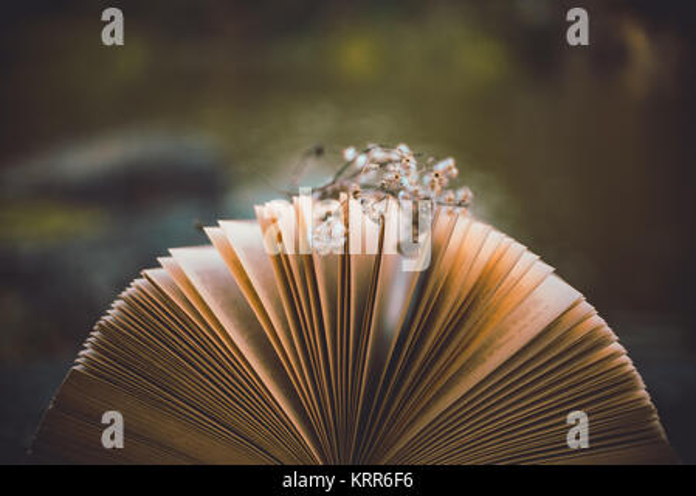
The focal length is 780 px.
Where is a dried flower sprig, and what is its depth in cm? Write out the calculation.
Location: (386, 183)
Edge pixels: (316, 197), (456, 168)
Apparent size = √((456 − 316)² + (197 − 168)²) = 143 px
True size ≈ 5.9 cm
Depth = focal length × true size / apparent size = 780 × 5.9 / 143 = 32.2 cm
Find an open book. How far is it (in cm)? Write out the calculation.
Location: (352, 355)
Edge pixels: (82, 355), (631, 365)
Apparent size = √((631 − 82)² + (365 − 355)²) = 549 px
True size ≈ 18.8 cm
Depth = focal length × true size / apparent size = 780 × 18.8 / 549 = 26.7 cm
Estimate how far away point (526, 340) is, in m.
0.264
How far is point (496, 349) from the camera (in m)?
0.265
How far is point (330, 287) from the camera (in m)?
0.266
